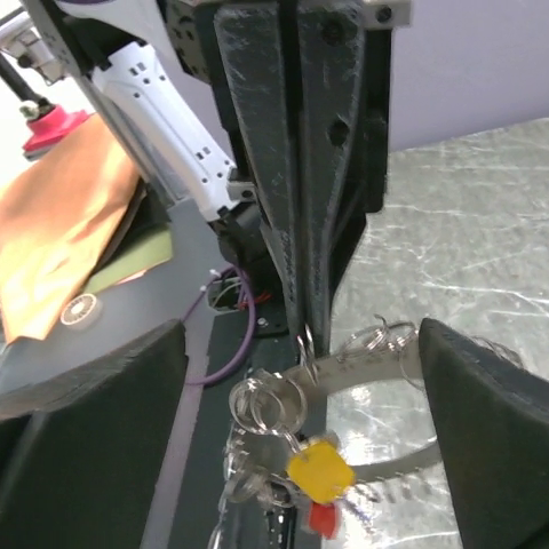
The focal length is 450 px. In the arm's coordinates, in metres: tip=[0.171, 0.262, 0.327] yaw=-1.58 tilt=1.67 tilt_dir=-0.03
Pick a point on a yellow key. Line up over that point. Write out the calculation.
Yellow key: at (317, 469)
Where the gripper would land: (327, 379)
Error right in the image: about -0.014 m
Error up in the image: about -0.019 m
Image right, in the arm's axes = (cos(yaw), sin(yaw)) = (cos(-1.58), sin(-1.58)) = (-0.009, -1.000)
Image up, in the arm's axes = (-sin(yaw), cos(yaw)) = (1.000, -0.009)
Move = error right * image right + error up * image up = -0.014 * (-0.009, -1.000) + (-0.019) * (1.000, -0.009) = (-0.019, 0.014) m
New position = tip + move = (0.171, 0.262) + (-0.019, 0.014) = (0.152, 0.276) m
Distance to move = sqrt((-0.019)^2 + 0.014^2) = 0.024 m
Lined up already (within 0.02 m)? 0.024 >= 0.02, so no
